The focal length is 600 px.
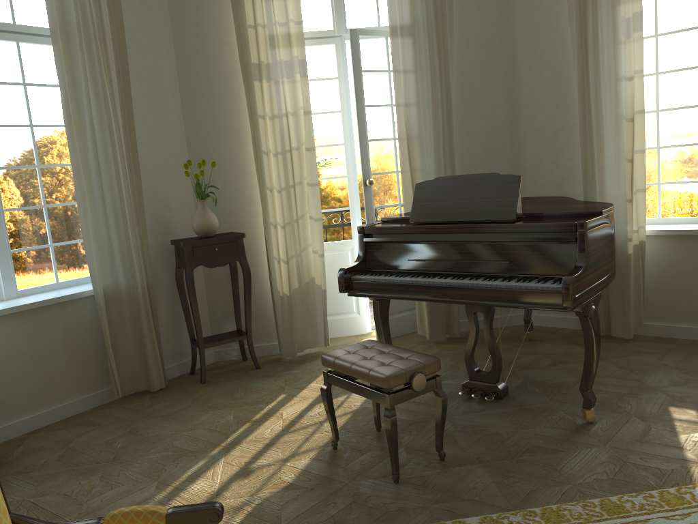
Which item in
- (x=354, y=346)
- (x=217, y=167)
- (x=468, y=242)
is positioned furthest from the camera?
(x=217, y=167)

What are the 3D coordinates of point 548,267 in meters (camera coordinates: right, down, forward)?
(1.08, 0.03, 3.27)

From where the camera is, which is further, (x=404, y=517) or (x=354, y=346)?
(x=354, y=346)

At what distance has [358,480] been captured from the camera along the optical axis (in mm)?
3018

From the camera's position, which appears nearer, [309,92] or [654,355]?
[654,355]

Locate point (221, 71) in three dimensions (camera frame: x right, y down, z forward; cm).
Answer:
(-105, -156, 496)

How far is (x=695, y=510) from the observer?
2.50 meters

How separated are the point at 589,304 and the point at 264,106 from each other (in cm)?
294

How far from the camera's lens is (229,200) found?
5.10 meters

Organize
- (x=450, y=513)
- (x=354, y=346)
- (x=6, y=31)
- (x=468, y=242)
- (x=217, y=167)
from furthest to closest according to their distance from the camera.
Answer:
(x=217, y=167), (x=6, y=31), (x=468, y=242), (x=354, y=346), (x=450, y=513)

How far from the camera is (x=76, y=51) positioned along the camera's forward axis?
409 centimetres

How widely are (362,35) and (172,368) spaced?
318 cm

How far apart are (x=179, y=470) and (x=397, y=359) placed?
1360 mm

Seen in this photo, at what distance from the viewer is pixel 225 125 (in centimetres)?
502

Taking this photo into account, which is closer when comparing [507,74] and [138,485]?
[138,485]

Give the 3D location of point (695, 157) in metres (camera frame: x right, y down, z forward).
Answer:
(2.71, -0.81, 4.73)

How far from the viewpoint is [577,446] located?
3.15 metres

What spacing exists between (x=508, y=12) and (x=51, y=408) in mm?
4730

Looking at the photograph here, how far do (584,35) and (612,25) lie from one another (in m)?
0.22

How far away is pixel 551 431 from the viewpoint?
3.35 meters

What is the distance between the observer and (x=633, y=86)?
4411 mm

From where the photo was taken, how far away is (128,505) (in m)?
2.98

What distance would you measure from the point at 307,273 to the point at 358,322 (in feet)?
2.70
